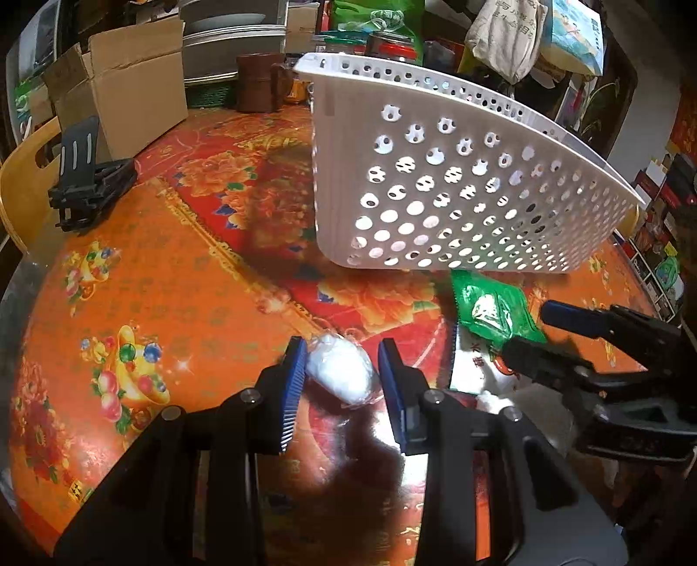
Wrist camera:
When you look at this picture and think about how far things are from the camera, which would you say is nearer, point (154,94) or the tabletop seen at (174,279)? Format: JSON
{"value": "tabletop seen at (174,279)"}

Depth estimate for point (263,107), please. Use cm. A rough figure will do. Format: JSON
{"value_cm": 38}

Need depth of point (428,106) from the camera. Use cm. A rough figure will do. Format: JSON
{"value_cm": 8}

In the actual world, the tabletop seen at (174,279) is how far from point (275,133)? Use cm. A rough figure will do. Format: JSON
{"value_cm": 26}

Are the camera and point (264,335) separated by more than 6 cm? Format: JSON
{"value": true}

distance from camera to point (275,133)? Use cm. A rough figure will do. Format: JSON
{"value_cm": 33}

